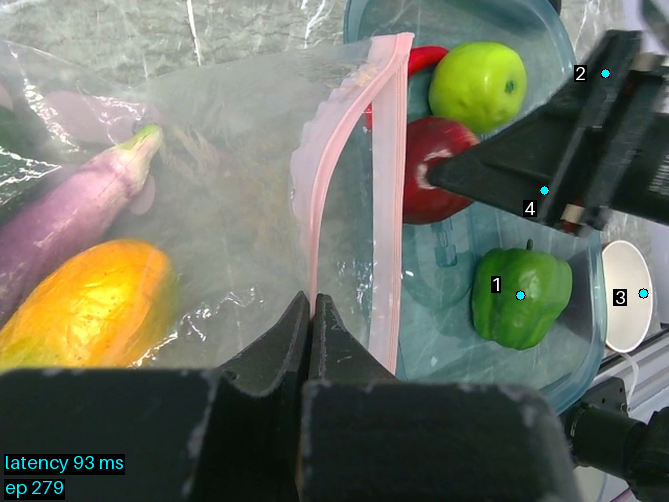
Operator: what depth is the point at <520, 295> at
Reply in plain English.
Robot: 354 mm.
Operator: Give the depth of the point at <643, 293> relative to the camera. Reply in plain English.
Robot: That's 452 mm.
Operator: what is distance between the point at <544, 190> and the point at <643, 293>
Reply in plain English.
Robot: The distance is about 332 mm.
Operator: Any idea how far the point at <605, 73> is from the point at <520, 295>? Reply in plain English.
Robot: About 201 mm.
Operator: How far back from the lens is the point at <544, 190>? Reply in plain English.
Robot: Somewhere near 226 mm.
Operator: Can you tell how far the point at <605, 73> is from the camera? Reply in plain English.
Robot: It's about 199 mm away.
